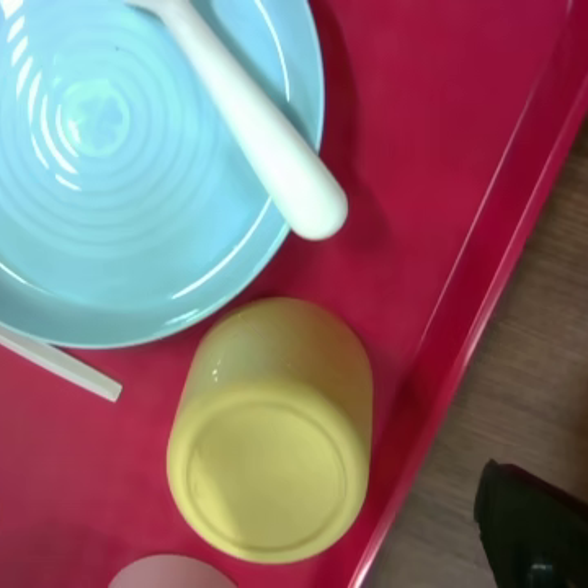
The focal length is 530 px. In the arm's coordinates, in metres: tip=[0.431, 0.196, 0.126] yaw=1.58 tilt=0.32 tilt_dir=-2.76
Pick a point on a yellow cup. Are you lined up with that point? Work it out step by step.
Yellow cup: pixel (273, 425)
Spot straight below the gripper: (255, 397)
Error right in the image: about 0.005 m
Error up in the image: about -0.007 m
Image right, in the arm's axes = (cos(yaw), sin(yaw)) = (cos(1.58), sin(1.58)) = (-0.009, 1.000)
Image up, in the arm's axes = (-sin(yaw), cos(yaw)) = (-1.000, -0.009)
Move = error right * image right + error up * image up = 0.005 * (-0.009, 1.000) + (-0.007) * (-1.000, -0.009) = (0.007, 0.005) m
New position = tip + move = (0.431, 0.196) + (0.007, 0.005) = (0.438, 0.201) m
Length of the move = sqrt(0.007^2 + 0.005^2) = 0.009 m
Lined up (within 0.02 m)? 0.009 < 0.02, so yes
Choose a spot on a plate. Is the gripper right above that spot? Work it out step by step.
Plate: pixel (87, 214)
Spot straight below the gripper: (255, 397)
Error right in the image: about -0.079 m
Error up in the image: about 0.050 m
Image right, in the arm's axes = (cos(yaw), sin(yaw)) = (cos(1.58), sin(1.58)) = (-0.009, 1.000)
Image up, in the arm's axes = (-sin(yaw), cos(yaw)) = (-1.000, -0.009)
Move = error right * image right + error up * image up = -0.079 * (-0.009, 1.000) + 0.050 * (-1.000, -0.009) = (-0.049, -0.079) m
New position = tip + move = (0.431, 0.196) + (-0.049, -0.079) = (0.382, 0.117) m
Length of the move = sqrt((-0.049)^2 + (-0.079)^2) = 0.093 m
Lined up (within 0.02 m)? 0.093 >= 0.02, so no
